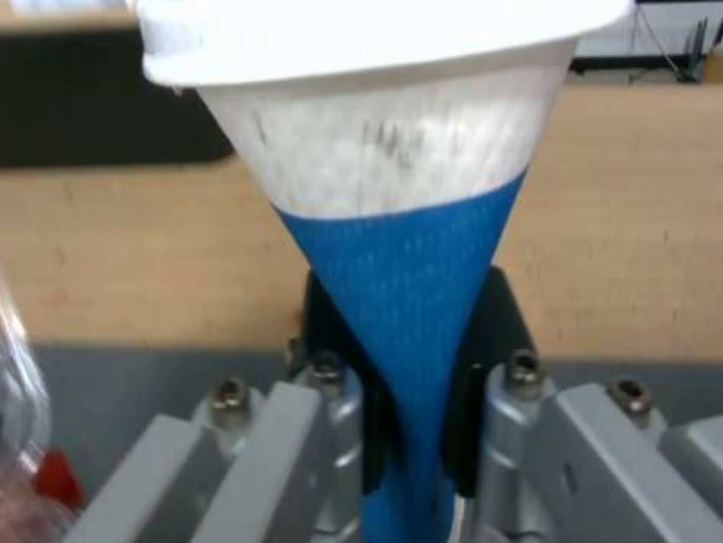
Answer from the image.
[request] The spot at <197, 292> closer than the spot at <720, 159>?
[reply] Yep
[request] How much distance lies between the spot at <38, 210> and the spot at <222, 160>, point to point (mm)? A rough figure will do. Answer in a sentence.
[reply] The segment joining the spot at <38, 210> and the spot at <222, 160> has a length of 113 millimeters.
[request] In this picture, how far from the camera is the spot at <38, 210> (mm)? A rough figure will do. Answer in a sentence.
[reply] The spot at <38, 210> is at a depth of 297 millimeters.
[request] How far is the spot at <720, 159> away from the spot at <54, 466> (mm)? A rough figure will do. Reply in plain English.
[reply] Straight-line distance, the spot at <720, 159> to the spot at <54, 466>: 376 millimeters.
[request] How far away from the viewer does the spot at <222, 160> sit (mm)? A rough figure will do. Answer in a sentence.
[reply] Along the camera's viewing axis, the spot at <222, 160> is 329 millimeters out.
